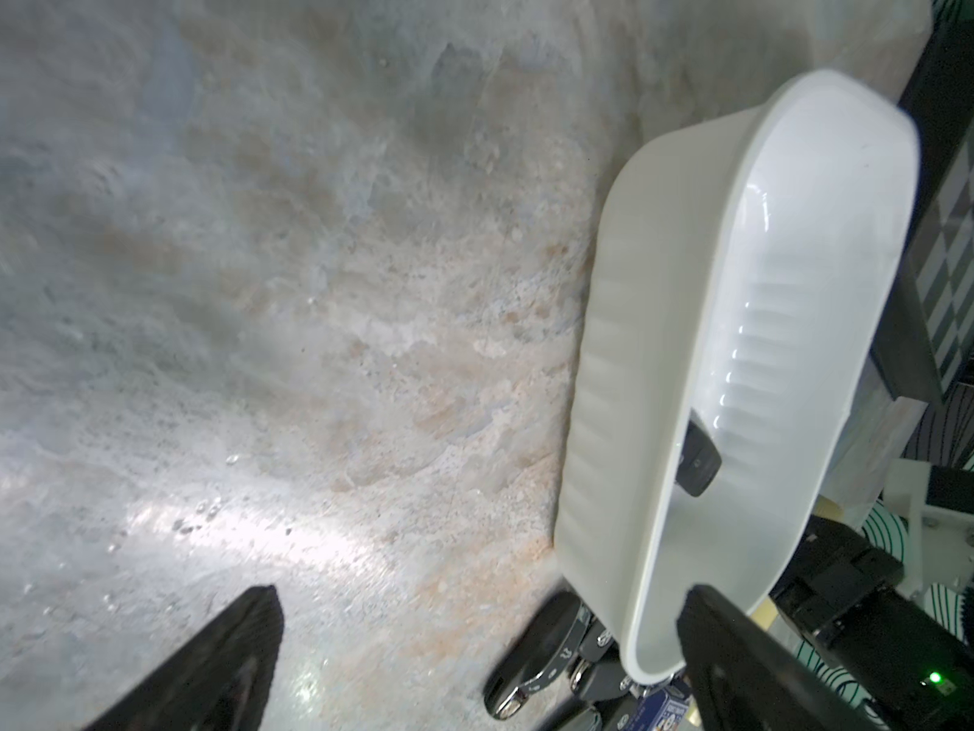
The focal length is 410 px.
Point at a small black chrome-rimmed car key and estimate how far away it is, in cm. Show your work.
Location: (542, 653)
Endpoints: (517, 643), (559, 674)
Span in the image = √((559 − 517)² + (674 − 643)²) = 52 px
Actual span ≈ 2.9 cm
Depth = focal length × actual span / span in the image = 410 × 2.9 / 52 = 22.9 cm
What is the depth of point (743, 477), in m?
0.28
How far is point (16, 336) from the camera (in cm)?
9.9
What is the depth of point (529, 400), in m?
0.19
